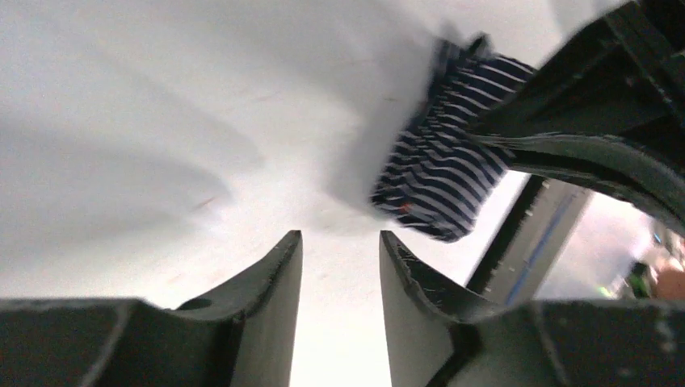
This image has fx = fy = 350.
Prompt: The point at (662, 105) and the point at (409, 58): which of them is farther from the lens?
A. the point at (662, 105)
B. the point at (409, 58)
Response: B.

Prompt: The point at (270, 217) and the point at (141, 356): which of them is farther from the lens?
A. the point at (270, 217)
B. the point at (141, 356)
Response: A.

Prompt: The point at (420, 305) and the point at (54, 104): which of them is farther from the lens?
A. the point at (54, 104)
B. the point at (420, 305)
Response: A.

Prompt: So how far away from us is the point at (130, 133) in this picture?
A. 126 mm
B. 38 mm
C. 69 mm
D. 229 mm
Response: A.

